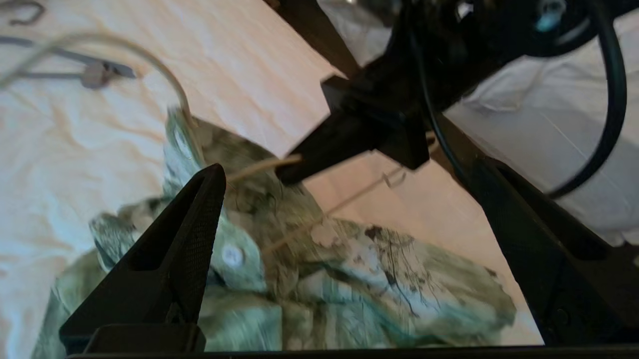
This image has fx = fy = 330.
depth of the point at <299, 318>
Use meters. Approximately 0.311 m.
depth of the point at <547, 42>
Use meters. Approximately 0.176 m.
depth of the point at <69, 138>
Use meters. Approximately 0.443 m.
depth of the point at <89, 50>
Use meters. Approximately 0.543 m.
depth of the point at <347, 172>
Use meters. Approximately 0.473 m.
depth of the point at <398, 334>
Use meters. Approximately 0.320 m.
